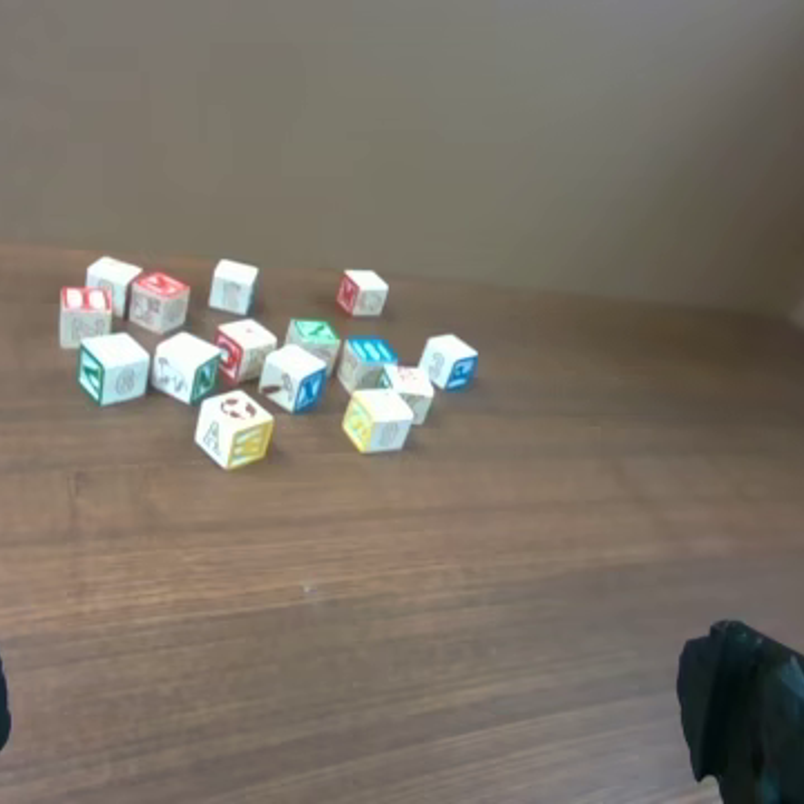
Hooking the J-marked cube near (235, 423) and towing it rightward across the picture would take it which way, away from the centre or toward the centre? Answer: Toward the centre.
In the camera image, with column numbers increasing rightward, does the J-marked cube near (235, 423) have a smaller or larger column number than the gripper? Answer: Smaller.
